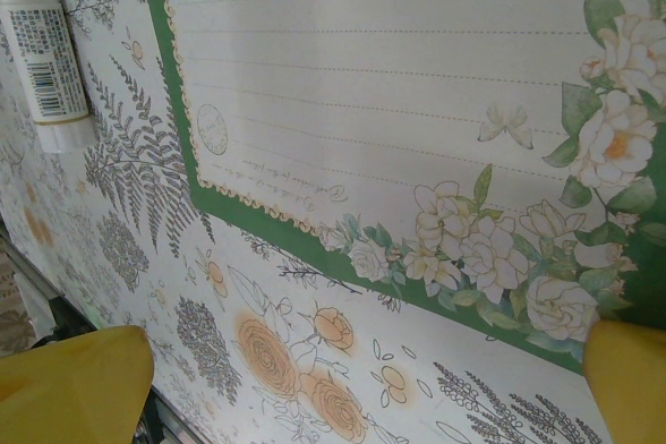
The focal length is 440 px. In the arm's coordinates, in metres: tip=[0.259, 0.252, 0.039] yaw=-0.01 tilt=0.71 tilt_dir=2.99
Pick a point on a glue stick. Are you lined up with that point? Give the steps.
Glue stick: pixel (43, 52)
Going straight down, the gripper lands at: (442, 284)
Gap right in the picture ≈ -0.207 m
Gap up in the picture ≈ 0.052 m
Picture right, in the arm's axes = (cos(yaw), sin(yaw)) = (cos(-0.01), sin(-0.01)) = (1.000, -0.010)
Picture up, in the arm's axes = (-sin(yaw), cos(yaw)) = (0.010, 1.000)
Move = gap right × picture right + gap up × picture up = -0.207 × (1.000, -0.010) + 0.052 × (0.010, 1.000) = (-0.206, 0.054) m
Goal = tip + move = (0.259, 0.252) + (-0.206, 0.054) = (0.053, 0.306) m
Distance to move = √((-0.206)² + 0.054²) = 0.213 m
Lined up (within 0.02 m)? 0.213 ≥ 0.02, so no
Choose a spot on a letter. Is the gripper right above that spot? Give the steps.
Letter: pixel (396, 52)
Going straight down, the gripper lands at: (442, 284)
Gap right in the picture ≈ -0.014 m
Gap up in the picture ≈ 0.057 m
Picture right, in the arm's axes = (cos(yaw), sin(yaw)) = (cos(-0.01), sin(-0.01)) = (1.000, -0.010)
Picture up, in the arm's axes = (-sin(yaw), cos(yaw)) = (0.010, 1.000)
Move = gap right × picture right + gap up × picture up = -0.014 × (1.000, -0.010) + 0.057 × (0.010, 1.000) = (-0.013, 0.057) m
Goal = tip + move = (0.259, 0.252) + (-0.013, 0.057) = (0.246, 0.309) m
Distance to move = √((-0.013)² + 0.057²) = 0.058 m
Lined up (within 0.02 m)? 0.058 ≥ 0.02, so no
